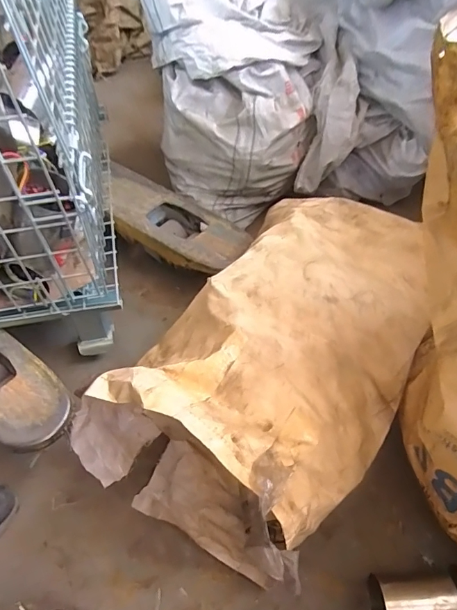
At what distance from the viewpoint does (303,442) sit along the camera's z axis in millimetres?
439

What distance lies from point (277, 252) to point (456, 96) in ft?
1.262

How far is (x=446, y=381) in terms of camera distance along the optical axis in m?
0.404

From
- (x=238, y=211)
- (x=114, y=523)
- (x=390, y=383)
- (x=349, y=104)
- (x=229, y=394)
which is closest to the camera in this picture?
(x=229, y=394)

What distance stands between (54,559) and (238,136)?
0.920 metres

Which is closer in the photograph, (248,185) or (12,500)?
(12,500)

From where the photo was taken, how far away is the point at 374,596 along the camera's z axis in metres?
0.493

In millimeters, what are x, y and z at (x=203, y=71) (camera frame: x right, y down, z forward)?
(-49, -450, 1004)

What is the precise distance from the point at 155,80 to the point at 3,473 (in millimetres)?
1502

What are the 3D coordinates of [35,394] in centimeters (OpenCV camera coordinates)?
(-33.8, 16.8, 70.8)

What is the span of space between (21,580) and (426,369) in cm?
71.7

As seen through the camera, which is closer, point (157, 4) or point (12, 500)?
point (12, 500)

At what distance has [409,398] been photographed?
57.9 cm

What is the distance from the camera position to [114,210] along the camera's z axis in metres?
1.061

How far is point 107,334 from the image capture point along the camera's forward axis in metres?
0.896

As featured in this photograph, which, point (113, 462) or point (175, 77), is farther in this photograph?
point (175, 77)

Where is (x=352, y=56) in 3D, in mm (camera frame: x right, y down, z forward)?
(263, -485, 1011)

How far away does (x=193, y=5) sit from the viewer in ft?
3.199

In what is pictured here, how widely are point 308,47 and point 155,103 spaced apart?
775 mm

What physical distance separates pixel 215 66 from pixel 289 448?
2.757 ft

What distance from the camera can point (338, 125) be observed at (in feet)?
3.278

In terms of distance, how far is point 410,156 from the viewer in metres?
1.048

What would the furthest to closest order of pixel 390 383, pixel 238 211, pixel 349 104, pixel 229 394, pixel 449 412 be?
pixel 238 211 > pixel 349 104 > pixel 390 383 > pixel 229 394 > pixel 449 412
